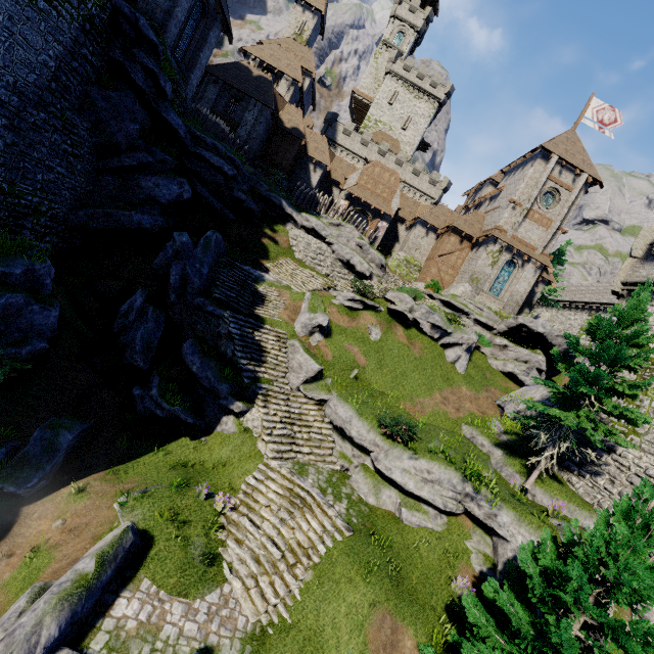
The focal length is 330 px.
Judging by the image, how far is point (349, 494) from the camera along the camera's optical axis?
13.6m

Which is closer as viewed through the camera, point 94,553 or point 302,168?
point 94,553

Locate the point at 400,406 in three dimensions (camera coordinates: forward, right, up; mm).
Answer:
(19172, 4284, -4643)

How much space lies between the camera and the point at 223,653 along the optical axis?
317 inches

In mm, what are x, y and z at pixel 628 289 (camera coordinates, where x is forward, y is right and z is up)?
(18672, 17242, 2130)

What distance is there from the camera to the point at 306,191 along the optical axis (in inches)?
1181

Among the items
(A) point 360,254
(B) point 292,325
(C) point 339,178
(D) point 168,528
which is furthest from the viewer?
(C) point 339,178

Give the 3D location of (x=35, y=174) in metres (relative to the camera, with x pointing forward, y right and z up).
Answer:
(14.84, -13.24, 6.93)

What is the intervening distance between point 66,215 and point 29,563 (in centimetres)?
1583

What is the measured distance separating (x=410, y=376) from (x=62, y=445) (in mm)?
17864

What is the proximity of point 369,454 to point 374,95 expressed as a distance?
2429 inches

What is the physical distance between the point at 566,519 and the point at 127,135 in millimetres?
27874

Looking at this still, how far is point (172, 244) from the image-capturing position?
18297 millimetres

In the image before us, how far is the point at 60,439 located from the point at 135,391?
11.5 feet

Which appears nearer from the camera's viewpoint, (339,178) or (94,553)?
(94,553)

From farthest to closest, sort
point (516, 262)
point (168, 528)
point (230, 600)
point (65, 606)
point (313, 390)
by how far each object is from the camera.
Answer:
point (516, 262)
point (313, 390)
point (168, 528)
point (230, 600)
point (65, 606)

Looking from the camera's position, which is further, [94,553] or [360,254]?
[360,254]

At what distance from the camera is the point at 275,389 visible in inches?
632

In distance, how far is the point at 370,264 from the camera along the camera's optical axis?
30062mm

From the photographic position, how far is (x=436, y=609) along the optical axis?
10.1 metres

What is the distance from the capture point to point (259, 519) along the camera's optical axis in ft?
37.3

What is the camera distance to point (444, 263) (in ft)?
113

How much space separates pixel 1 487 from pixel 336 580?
10826 millimetres
